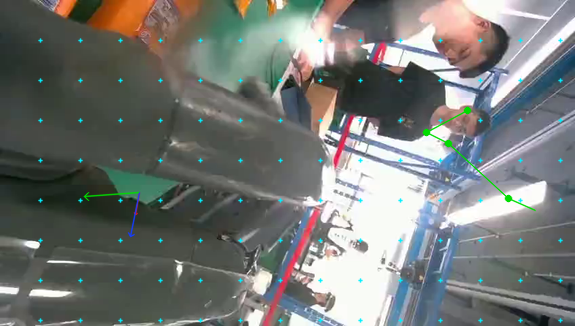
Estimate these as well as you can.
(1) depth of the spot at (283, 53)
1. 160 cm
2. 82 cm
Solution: 2.
